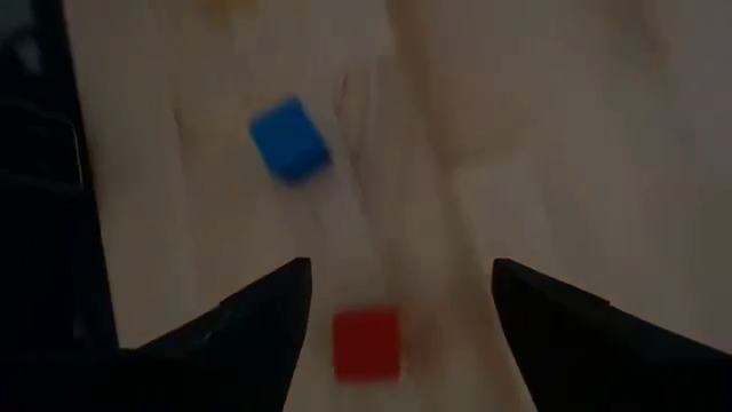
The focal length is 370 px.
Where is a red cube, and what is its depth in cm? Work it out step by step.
Location: (366, 345)
Opposite edges: (367, 308), (367, 381)
Span in pixels = 381 - 308 = 73 px
Real span ≈ 3.2 cm
Distance = focal length × real span / span in pixels = 370 × 3.2 / 73 = 16.2 cm
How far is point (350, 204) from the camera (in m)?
0.207
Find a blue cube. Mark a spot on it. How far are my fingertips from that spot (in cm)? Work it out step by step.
Where the fingertips would meet: at (405, 270), depth ≈ 10.9 cm
Blue cube: at (288, 137), depth ≈ 18.3 cm
Forward = object depth - fingertip depth = 18.3 - 10.9 = 7.4 cm
Right of the fingertips ≈ -5.0 cm
Down from the fingertips ≈ -5.3 cm
Straight-line distance = √(forward² + right² + down²) = √(7.4² + (-5.0)² + (-5.3)²) = 10.4 cm
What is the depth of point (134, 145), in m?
0.222
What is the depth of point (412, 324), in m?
0.195
